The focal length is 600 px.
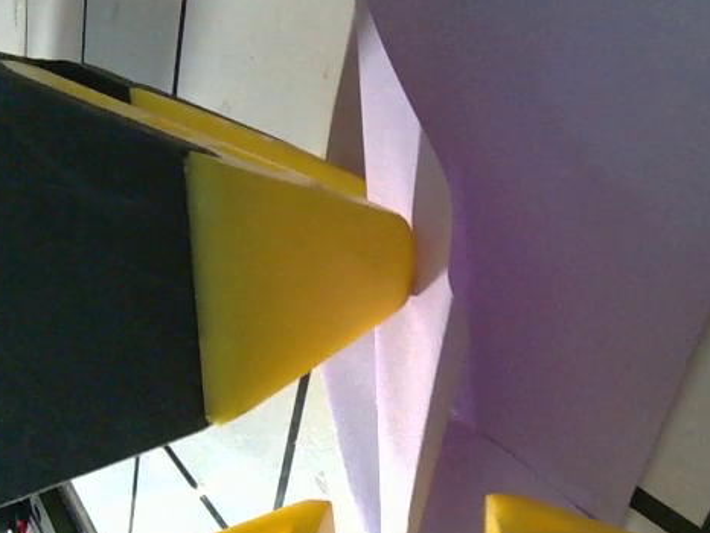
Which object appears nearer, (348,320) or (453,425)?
(348,320)

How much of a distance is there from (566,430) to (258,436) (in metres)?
0.11

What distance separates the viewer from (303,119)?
158 mm

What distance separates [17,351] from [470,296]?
78 millimetres

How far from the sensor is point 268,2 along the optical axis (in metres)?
0.17

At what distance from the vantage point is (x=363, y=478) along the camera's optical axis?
0.14 meters

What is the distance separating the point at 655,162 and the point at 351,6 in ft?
0.27

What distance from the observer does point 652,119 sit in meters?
0.09

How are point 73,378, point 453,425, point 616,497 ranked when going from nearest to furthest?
point 73,378 < point 616,497 < point 453,425

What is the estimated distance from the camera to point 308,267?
84mm

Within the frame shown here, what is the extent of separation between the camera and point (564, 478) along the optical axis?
0.10m

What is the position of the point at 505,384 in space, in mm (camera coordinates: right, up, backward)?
(29, -23, -112)

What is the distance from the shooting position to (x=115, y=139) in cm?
7.0

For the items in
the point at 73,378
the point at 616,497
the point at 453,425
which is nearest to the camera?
the point at 73,378

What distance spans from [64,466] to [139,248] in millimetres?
29

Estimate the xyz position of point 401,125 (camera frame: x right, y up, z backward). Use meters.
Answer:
(0.010, 0.029, -0.128)

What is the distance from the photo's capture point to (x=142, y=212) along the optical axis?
7.2 centimetres

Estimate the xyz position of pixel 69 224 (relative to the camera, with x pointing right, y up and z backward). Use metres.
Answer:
(-0.032, 0.005, -0.070)

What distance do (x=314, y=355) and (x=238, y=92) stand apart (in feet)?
0.39

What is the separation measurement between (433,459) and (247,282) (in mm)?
67

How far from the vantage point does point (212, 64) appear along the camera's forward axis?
193mm

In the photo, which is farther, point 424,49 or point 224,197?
point 424,49

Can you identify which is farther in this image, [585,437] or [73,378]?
[585,437]
